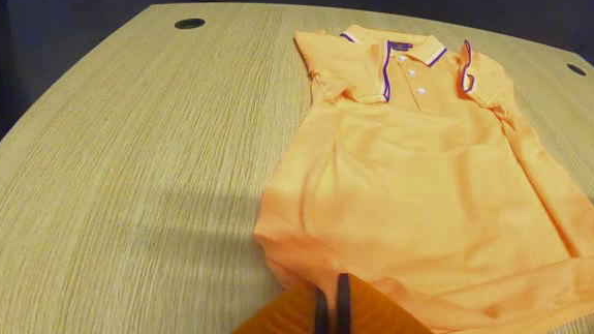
What is the depth value of the collar at (401, 41)? No need to be exact.
Answer:
47 cm
From this vantage point, how far off is pixel (334, 4)? No need to be exact.
Answer:
58 cm
For this image, determine the depth of pixel (266, 132). No need to be exact.
Answer:
31 cm
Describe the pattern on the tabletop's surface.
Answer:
The tabletop has a fine, streaky wood-grain pattern.
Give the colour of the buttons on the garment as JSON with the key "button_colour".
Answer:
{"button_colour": "white"}
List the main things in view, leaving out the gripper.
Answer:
polo shirt, table
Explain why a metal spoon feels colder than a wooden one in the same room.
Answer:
Metal conducts heat away from your hand faster than wood does, so it feels colder even at the same temperature.
